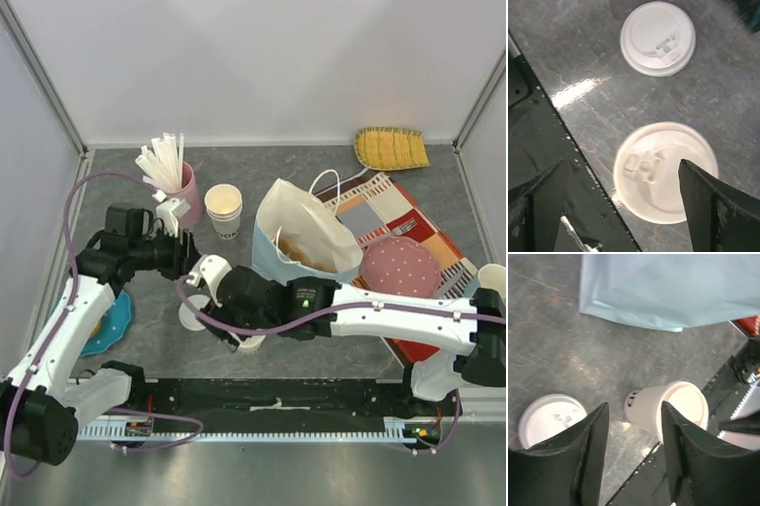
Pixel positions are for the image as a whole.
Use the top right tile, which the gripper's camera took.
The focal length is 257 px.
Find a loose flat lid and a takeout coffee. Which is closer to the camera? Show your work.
Loose flat lid: at (657, 37), depth ~ 30.2 cm
Takeout coffee: at (666, 171), depth ~ 21.7 cm
Depths: 21.7 < 30.2
Answer: takeout coffee
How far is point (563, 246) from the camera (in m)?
0.340
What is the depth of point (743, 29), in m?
0.314
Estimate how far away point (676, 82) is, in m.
0.323
